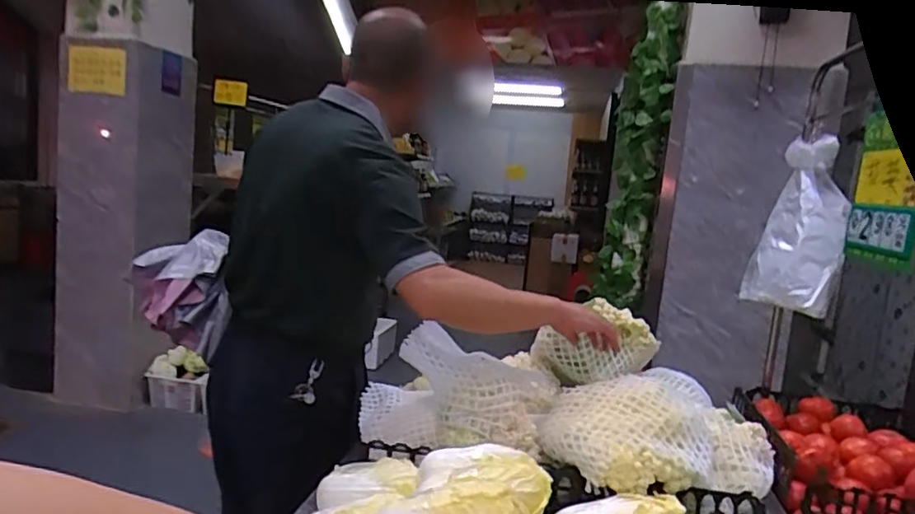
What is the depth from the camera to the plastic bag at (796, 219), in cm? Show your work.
Edges: (835, 135), (780, 307)
Physical size across the view ≈ 38.2 cm
Size in pixels = √((835 − 780)² + (307 − 135)²) = 181 px
Focal length ≈ 590 px
Depth = focal length × physical size ÷ size in pixels = 590 × 38.2 ÷ 181 = 124.5 cm
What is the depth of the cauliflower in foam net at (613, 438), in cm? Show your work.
Edges: (537, 430), (710, 431)
Physical size across the view ≈ 27.6 cm
Size in pixels = √((710 − 537)² + (431 − 430)²) = 173 px
Depth = focal length × physical size ÷ size in pixels = 590 × 27.6 ÷ 173 = 94.1 cm
